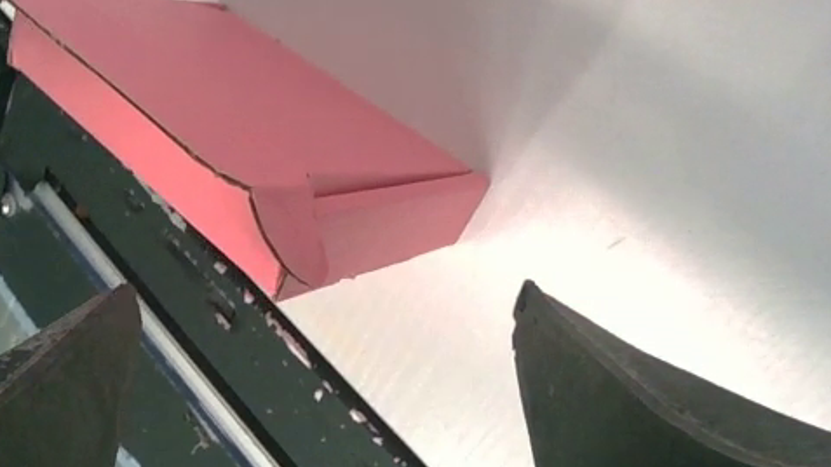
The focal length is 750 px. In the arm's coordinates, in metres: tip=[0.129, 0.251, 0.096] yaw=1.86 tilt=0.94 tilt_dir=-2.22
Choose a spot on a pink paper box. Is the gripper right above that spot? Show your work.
Pink paper box: pixel (302, 180)
Spot straight below the gripper: (521, 232)
Error right in the image ~ -0.011 m
Error up in the image ~ 0.022 m
Image right, in the arm's axes = (cos(yaw), sin(yaw)) = (cos(1.86), sin(1.86)) = (-0.285, 0.958)
Image up, in the arm's axes = (-sin(yaw), cos(yaw)) = (-0.958, -0.285)
Move = error right * image right + error up * image up = -0.011 * (-0.285, 0.958) + 0.022 * (-0.958, -0.285) = (-0.018, -0.017) m
Target = tip + move = (0.129, 0.251) + (-0.018, -0.017) = (0.111, 0.234) m
Distance to move = sqrt((-0.018)**2 + (-0.017)**2) = 0.025 m
Lined up (within 0.02 m)? 0.025 >= 0.02, so no
